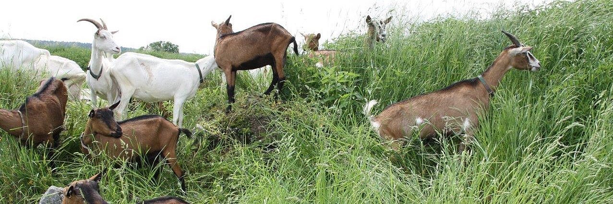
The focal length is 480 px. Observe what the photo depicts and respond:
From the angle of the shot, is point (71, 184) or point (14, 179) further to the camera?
point (14, 179)

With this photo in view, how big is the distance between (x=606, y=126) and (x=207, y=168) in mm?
3732

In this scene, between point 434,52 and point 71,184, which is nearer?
point 71,184

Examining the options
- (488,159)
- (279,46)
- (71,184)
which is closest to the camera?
(71,184)

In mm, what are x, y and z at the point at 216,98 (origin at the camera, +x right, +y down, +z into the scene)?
(-1226, -46, 6543)

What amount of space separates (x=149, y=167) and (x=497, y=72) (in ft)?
11.5

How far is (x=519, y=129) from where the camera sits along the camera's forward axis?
4.20 meters

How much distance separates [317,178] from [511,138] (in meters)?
1.73

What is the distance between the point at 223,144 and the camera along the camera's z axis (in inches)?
217

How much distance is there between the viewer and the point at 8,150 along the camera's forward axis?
4.37m

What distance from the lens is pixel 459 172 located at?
369 cm

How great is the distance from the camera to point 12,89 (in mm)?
5719

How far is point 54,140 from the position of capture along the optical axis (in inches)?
185

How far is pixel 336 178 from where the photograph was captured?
3.61 metres

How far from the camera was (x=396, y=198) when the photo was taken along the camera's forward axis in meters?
3.50

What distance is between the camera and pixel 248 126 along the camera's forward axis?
18.4 ft

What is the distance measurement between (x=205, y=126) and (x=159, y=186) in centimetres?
106

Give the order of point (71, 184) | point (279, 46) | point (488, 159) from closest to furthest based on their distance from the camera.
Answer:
1. point (71, 184)
2. point (488, 159)
3. point (279, 46)

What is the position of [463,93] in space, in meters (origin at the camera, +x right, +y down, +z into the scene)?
(1.50, -0.08, 4.59)

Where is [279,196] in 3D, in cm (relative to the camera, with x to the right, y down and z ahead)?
(-20, 69, 352)

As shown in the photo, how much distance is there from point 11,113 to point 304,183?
2.66 metres

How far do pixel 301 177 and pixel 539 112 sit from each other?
7.24ft

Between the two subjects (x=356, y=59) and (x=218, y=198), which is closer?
(x=218, y=198)
